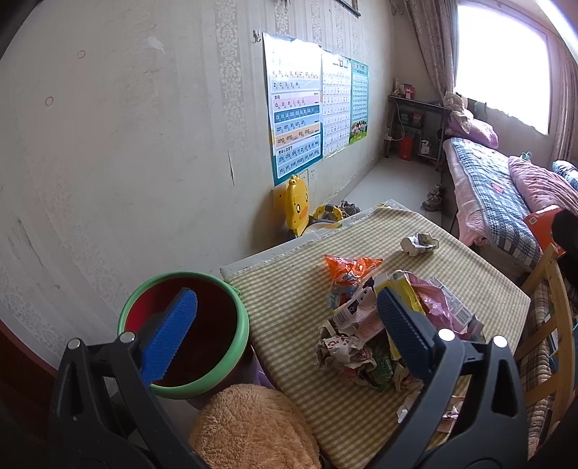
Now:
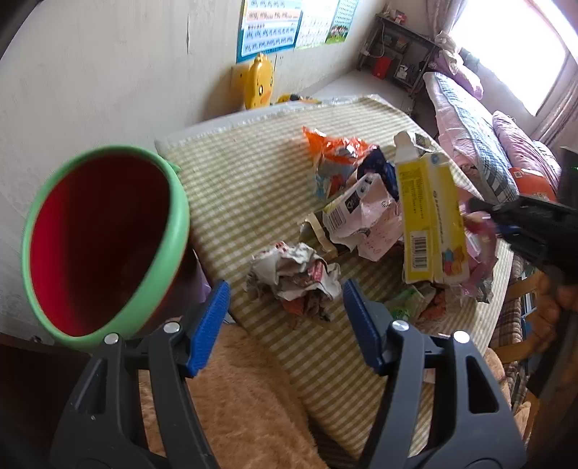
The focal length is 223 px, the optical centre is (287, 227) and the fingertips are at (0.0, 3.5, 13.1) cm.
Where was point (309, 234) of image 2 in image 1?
[325, 334]
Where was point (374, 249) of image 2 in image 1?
[364, 336]
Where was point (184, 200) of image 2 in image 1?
[245, 315]
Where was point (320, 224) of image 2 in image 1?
[332, 326]
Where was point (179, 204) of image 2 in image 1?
[243, 318]
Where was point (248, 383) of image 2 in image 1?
[276, 417]
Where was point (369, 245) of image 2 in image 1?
[361, 333]
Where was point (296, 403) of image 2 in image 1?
[309, 436]
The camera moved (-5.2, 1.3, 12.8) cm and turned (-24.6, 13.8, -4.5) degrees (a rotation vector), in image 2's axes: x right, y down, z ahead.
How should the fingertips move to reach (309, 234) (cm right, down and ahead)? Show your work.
Same point in image 1: (325, 334)
Lens distortion: too large to triangulate
Estimated depth ~ 22.2 cm
Right of the camera = (x - centre x) * depth / focal length = (309 - 287) * 22.2 / 223 = 2.2 cm
Down from the camera = (y - centre y) * depth / focal length = (234 - 227) * 22.2 / 223 = 0.7 cm
From the fingertips = (right, down, depth) - fingertips = (2.2, 0.7, 22.2) - (0.0, 3.5, 13.1) = (2.2, -2.8, 9.1) cm
Would the fingertips close on that exact spot? no
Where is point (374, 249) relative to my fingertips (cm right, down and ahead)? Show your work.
Same point in image 1: (364, 336)
Lens distortion: too large to triangulate
Estimated depth ~ 19.0 cm
Right of the camera ~ 7.8 cm
Down from the camera ~ 2.1 cm
From the fingertips = (right, down, depth) - fingertips = (7.8, 2.1, 19.0) - (0.0, 3.5, 13.1) = (7.8, -1.4, 5.9) cm
Would the fingertips close on that exact spot? no
